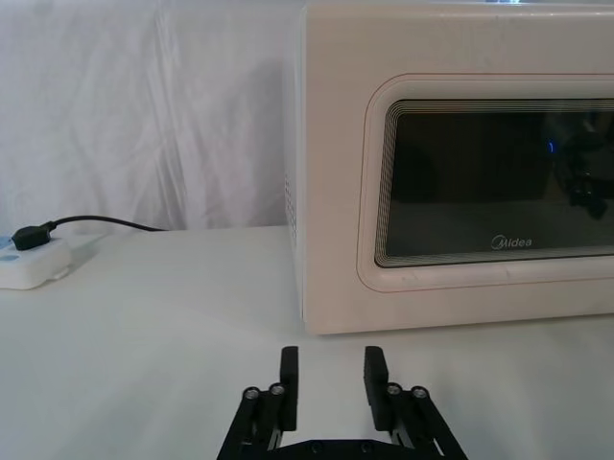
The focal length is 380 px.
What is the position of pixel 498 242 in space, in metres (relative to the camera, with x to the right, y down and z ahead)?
(0.148, 0.010, 0.298)

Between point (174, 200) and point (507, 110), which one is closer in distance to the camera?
point (507, 110)

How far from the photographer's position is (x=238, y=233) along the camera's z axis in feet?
1.784

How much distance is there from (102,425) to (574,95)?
0.380 m

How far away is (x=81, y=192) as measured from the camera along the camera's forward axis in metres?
0.575

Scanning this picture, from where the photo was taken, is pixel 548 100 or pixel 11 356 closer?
pixel 548 100

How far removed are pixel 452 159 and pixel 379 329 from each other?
0.485ft

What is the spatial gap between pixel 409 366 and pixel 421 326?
1.47 inches

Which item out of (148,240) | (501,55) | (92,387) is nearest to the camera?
(501,55)

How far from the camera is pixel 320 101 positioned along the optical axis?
23.5 centimetres

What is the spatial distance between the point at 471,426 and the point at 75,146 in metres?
0.594

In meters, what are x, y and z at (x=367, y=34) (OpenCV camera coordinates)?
(0.034, -0.115, 0.222)

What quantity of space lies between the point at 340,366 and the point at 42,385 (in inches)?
8.80

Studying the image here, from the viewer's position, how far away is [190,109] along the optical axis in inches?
21.56

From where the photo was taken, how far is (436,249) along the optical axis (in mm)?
295

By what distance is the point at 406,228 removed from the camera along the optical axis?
11.20 inches

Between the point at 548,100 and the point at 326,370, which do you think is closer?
the point at 548,100

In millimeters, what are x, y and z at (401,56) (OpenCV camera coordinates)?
(55, -106, 229)

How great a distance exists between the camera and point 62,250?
0.432m

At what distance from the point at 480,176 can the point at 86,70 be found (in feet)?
1.706

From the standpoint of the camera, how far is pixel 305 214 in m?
0.268

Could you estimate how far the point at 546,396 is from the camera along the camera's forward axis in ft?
0.882

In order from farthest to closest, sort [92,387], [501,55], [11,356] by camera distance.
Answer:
[11,356] > [92,387] > [501,55]
